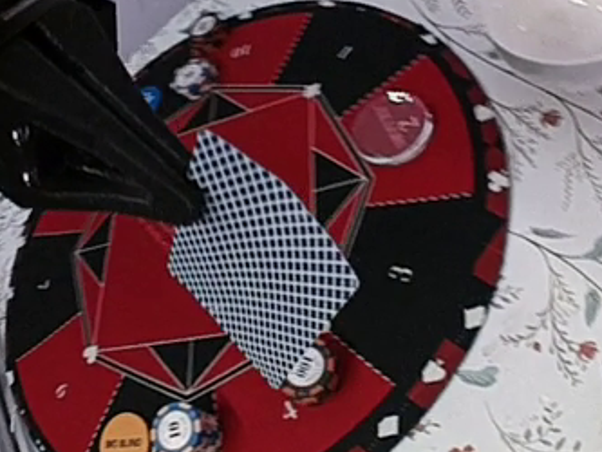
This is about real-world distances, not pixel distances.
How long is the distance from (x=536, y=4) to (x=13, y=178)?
14.24 inches

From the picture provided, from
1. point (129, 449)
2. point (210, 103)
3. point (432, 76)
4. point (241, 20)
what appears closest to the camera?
point (129, 449)

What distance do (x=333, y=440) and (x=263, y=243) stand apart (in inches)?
9.07

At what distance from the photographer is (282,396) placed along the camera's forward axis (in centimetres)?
39.4

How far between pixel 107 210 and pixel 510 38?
0.297 meters

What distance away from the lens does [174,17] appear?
0.673 m

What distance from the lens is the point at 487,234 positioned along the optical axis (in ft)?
1.249

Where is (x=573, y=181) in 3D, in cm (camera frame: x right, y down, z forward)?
(17.5, -2.7, 37.0)

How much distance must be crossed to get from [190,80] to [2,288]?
29.1 cm

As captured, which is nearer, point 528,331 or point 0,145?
point 0,145

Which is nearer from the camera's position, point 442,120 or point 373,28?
point 442,120

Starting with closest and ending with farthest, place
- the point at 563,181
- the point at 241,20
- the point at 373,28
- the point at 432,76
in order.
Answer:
the point at 563,181
the point at 432,76
the point at 373,28
the point at 241,20

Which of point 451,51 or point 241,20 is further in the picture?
point 241,20

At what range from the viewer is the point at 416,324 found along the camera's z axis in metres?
0.376

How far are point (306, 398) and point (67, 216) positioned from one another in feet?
1.118

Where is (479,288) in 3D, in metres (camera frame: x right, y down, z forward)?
(0.109, 0.039, 0.366)

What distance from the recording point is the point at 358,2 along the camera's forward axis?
0.539 m

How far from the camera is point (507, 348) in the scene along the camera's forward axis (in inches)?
13.58

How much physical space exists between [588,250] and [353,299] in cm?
15.5

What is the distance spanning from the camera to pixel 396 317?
1.260ft

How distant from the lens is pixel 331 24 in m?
0.540

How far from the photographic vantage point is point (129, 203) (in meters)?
0.203

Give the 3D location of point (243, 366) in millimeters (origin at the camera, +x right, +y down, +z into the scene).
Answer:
(-40, 97, 419)
